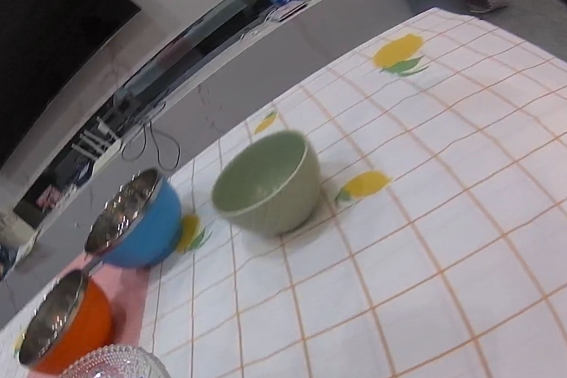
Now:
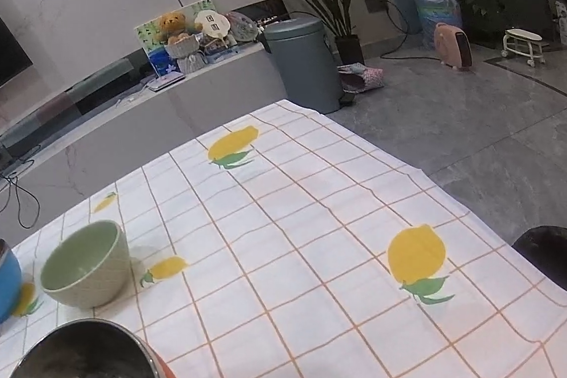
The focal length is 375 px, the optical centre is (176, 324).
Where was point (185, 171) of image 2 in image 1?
[353, 81]
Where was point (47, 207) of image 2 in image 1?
[188, 148]
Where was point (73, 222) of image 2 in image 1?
[232, 146]
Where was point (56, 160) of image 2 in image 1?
[188, 99]
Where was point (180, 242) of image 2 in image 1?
[374, 154]
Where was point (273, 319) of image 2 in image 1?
[513, 245]
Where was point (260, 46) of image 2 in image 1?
out of view
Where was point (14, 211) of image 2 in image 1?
[152, 155]
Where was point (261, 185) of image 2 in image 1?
[449, 91]
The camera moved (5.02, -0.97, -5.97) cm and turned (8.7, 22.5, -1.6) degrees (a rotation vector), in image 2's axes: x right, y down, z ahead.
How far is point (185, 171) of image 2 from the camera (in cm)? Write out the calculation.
In image 1: (353, 81)
Lens distortion: too large to triangulate
Estimated depth: about 47.8 cm
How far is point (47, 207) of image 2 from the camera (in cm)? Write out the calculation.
In image 1: (188, 148)
Lens distortion: too large to triangulate
Estimated depth: about 151.0 cm
